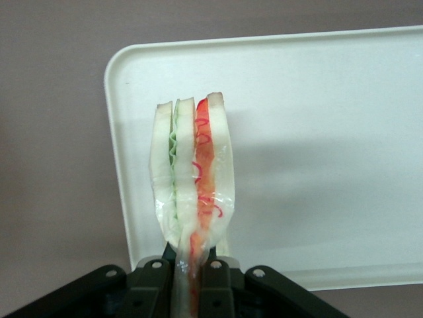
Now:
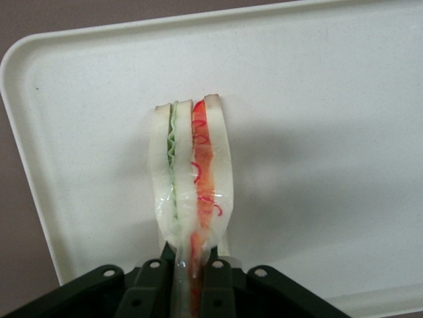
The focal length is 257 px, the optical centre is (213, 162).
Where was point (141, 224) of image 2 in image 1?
hidden
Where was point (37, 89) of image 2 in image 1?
[127, 83]
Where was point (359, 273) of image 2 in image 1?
[359, 249]
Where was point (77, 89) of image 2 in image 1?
[156, 85]
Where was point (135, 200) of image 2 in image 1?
hidden
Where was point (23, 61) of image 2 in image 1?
[121, 63]
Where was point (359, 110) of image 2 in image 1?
[368, 117]
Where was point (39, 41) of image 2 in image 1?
[135, 50]
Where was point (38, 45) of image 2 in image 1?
[134, 52]
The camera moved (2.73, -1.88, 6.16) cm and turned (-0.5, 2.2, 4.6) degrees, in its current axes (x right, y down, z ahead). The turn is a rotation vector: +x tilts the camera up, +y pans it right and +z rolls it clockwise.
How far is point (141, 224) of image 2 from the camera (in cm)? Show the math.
Match in image 1: hidden, so can't triangulate
Depth by eye ~ 21.0 cm
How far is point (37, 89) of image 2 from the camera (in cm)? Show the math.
Match in image 1: (127, 83)
Lens distortion: small
With the camera's turn undone = (127, 83) rotated by (0.5, -2.2, -4.6) degrees = (109, 87)
Disparity in x = 109 - 37 = 72 px
Pixels from centre = 109 - 213 = -104 px
Depth = (focal length * move right - pixels from centre * move ahead) / disparity = (257 * 2.73 - (-104) * 6.16) / 72 = (701.61 - (-640.64)) / 72 = 1342.25 / 72 = 18.6 cm
